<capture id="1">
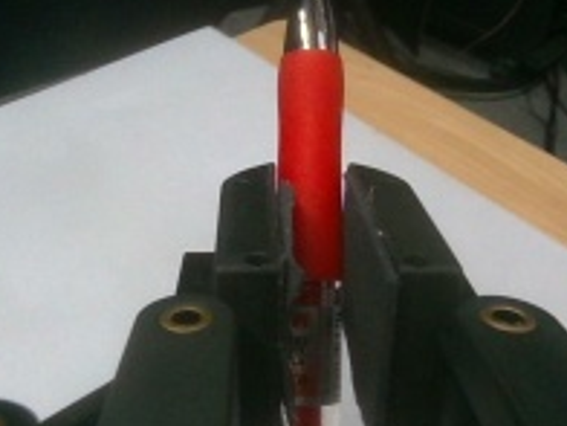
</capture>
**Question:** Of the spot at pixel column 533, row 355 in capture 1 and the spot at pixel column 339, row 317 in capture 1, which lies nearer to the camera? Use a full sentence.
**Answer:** In the depth comparison of the spot at pixel column 533, row 355 in capture 1 and the spot at pixel column 339, row 317 in capture 1, the closer one is the spot at pixel column 533, row 355 in capture 1.

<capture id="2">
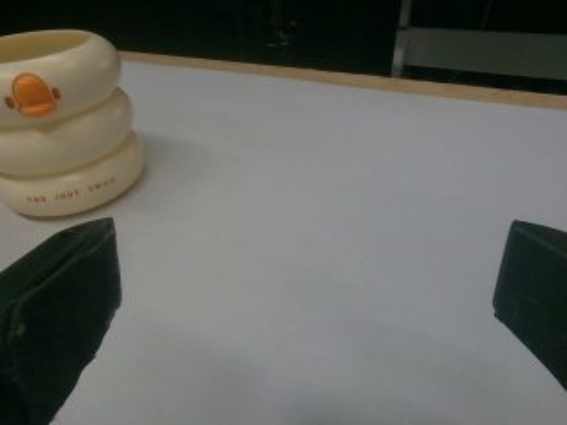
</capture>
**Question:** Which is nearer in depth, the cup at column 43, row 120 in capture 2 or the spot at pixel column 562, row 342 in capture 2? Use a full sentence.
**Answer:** Of the cup at column 43, row 120 in capture 2 and the spot at pixel column 562, row 342 in capture 2, the camera is closer to the spot at pixel column 562, row 342 in capture 2.

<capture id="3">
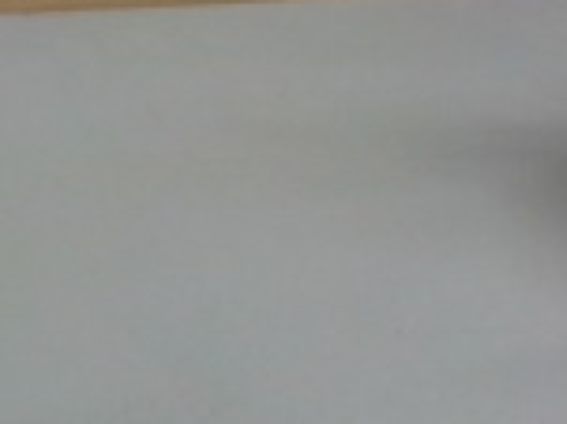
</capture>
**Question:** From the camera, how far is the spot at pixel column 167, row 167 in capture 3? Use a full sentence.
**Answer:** The camera sees the spot at pixel column 167, row 167 in capture 3 at a depth of 296 millimeters.

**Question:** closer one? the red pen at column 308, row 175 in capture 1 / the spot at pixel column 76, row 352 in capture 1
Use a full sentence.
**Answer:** Looking at the red pen at column 308, row 175 in capture 1 and the spot at pixel column 76, row 352 in capture 1, the camera sits closer to the red pen at column 308, row 175 in capture 1.

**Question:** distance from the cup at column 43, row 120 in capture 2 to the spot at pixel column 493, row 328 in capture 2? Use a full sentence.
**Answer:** The cup at column 43, row 120 in capture 2 and the spot at pixel column 493, row 328 in capture 2 are 252 millimeters apart.

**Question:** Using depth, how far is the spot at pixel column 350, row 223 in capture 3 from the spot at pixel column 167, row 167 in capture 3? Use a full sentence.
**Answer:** The real-world distance between the spot at pixel column 350, row 223 in capture 3 and the spot at pixel column 167, row 167 in capture 3 is approximately 69 millimeters.

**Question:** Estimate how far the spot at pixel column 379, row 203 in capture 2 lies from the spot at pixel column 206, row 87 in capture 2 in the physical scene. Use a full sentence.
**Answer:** A string stretched from the spot at pixel column 206, row 87 in capture 2 to the spot at pixel column 379, row 203 in capture 2 would measure 273 millimeters.

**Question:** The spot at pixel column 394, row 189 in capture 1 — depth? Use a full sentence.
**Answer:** The picture puts the spot at pixel column 394, row 189 in capture 1 at a depth of 96 millimeters.

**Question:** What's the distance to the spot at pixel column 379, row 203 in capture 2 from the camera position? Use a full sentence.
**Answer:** In camera coordinates, the spot at pixel column 379, row 203 in capture 2 has a depth of 251 millimeters.

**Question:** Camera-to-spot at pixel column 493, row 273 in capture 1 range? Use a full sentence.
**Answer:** The camera is separated from the spot at pixel column 493, row 273 in capture 1 by 358 millimeters.

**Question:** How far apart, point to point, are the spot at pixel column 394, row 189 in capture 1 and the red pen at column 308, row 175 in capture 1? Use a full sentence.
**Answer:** In the real scene, the spot at pixel column 394, row 189 in capture 1 and the red pen at column 308, row 175 in capture 1 are separated by 13 millimeters, point to point.

